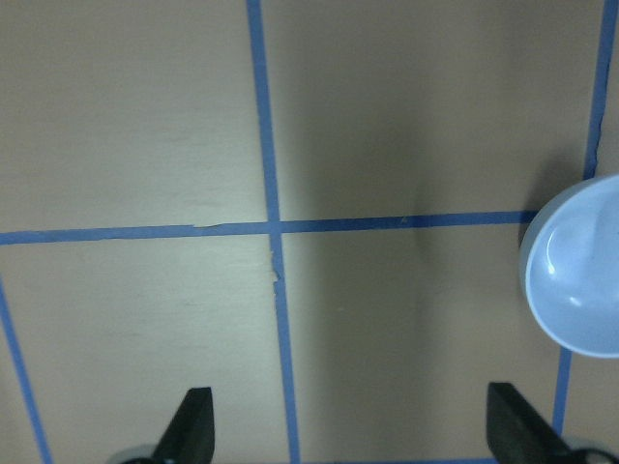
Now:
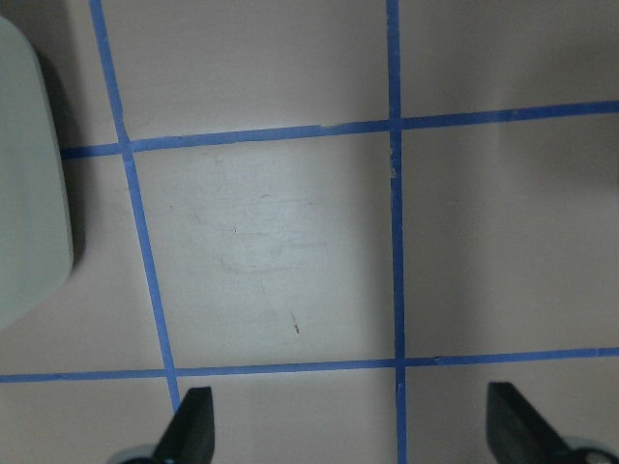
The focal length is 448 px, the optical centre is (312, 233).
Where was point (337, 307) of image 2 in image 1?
[221, 411]
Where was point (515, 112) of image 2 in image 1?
[402, 219]
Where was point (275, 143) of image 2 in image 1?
[144, 242]
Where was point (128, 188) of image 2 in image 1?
out of view
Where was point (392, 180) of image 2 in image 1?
[275, 283]
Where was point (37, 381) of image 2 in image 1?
out of view
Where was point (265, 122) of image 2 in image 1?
[132, 219]
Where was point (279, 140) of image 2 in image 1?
[148, 239]
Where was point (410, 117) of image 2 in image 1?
[290, 220]
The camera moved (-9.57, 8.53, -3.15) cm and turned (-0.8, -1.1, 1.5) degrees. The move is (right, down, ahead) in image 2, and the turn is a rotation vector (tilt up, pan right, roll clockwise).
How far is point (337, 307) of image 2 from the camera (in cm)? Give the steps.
Match in image 1: (221, 411)
Lens distortion: small
Corrected for the turn = (221, 411) rotated by (0.8, 1.1, -1.5) degrees = (235, 405)
Shift in x = 235 − 337 = -102 px
Pixels from centre = 235 − 312 = -77 px
Depth = (focal length × move right − pixels from centre × move ahead) ÷ shift = (448 × (-9.57) − (-77) × (-3.15)) ÷ (-102) = (-4287.36 − 242.55) ÷ (-102) = -4529.91 ÷ (-102) = 44.4 cm
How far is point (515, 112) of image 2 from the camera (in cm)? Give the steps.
Match in image 1: (402, 219)
Lens distortion: small
Corrected for the turn = (402, 219) rotated by (0.8, 1.1, -1.5) degrees = (411, 210)
Shift in x = 411 − 515 = -104 px
Pixels from centre = 411 − 312 = 99 px
Depth = (focal length × move right − pixels from centre × move ahead) ÷ shift = (448 × (-9.57) − 99 × (-3.15)) ÷ (-104) = (-4287.36 − (-311.85)) ÷ (-104) = -3975.51 ÷ (-104) = 38.2 cm
